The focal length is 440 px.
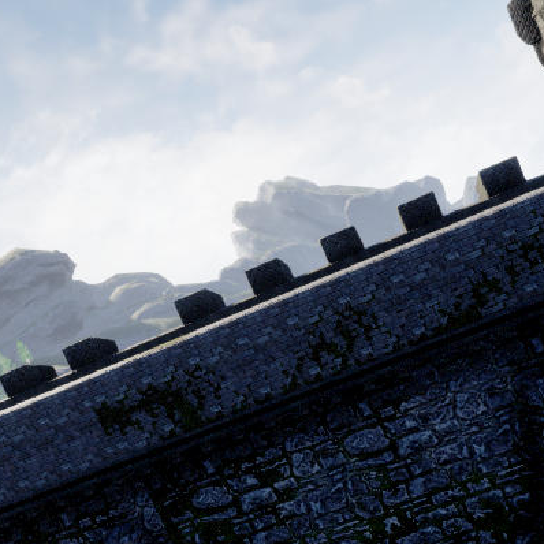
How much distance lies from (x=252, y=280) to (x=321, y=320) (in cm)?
524

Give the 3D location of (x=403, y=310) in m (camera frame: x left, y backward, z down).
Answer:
(-3.48, -11.10, 1.02)

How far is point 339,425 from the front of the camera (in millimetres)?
12420

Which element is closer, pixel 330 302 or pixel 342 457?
pixel 330 302

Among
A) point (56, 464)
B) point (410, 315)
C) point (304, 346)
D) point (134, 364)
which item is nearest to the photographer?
point (410, 315)

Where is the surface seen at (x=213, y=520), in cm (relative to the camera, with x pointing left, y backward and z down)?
(164, -1366, 743)

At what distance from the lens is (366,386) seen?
11.7m

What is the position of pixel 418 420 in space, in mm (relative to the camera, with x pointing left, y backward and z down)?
(-4146, -11899, 4155)

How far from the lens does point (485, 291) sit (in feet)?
34.7

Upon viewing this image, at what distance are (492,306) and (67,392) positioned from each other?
12.0 meters

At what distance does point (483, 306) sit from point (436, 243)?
2024 millimetres

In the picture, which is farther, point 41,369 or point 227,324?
point 41,369

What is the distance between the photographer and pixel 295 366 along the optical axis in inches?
470

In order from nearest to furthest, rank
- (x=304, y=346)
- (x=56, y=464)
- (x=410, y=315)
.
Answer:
(x=410, y=315) → (x=304, y=346) → (x=56, y=464)

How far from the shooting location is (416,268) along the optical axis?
429 inches

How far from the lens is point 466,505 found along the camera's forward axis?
11.9 m

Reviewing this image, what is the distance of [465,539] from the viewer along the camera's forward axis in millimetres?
12059

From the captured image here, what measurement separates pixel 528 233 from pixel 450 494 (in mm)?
7614

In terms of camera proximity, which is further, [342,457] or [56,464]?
[56,464]

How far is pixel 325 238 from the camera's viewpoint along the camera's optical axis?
1555 cm

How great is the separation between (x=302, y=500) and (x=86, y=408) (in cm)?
678

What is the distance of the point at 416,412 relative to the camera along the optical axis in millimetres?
11881

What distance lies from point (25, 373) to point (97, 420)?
719 centimetres
